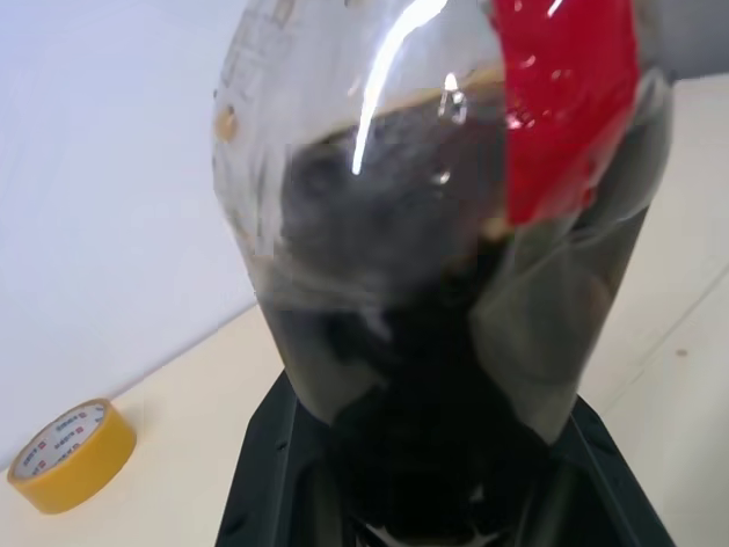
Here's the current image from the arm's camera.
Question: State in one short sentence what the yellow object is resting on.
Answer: The yellow object is on a pale, cream-colored surface.

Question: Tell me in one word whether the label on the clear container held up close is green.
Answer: Red

Question: Is the yellow tape roll seen at (71, 468) farther from the camera than the surface at (238, 326), or is it the other way around?
Answer: surface at (238, 326)

Question: Work out how far the surface at (64, 529) is from the camera's viewpoint. I need it in centimeters.
Answer: 34.6

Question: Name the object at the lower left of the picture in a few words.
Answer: A roll of tape

